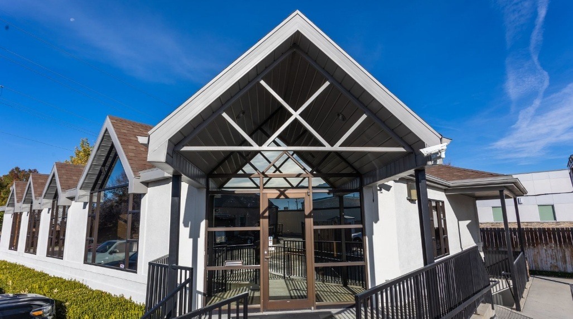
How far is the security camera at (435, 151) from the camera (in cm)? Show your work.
Edges: (419, 151), (447, 144)
Actual span ≈ 38.1 cm
Span in the image = √((447 - 419)² + (151 - 144)²) = 29 px
Focal length ≈ 290 px
Depth = focal length · actual span / span in the image = 290 · 38.1 / 29 = 381.0 cm
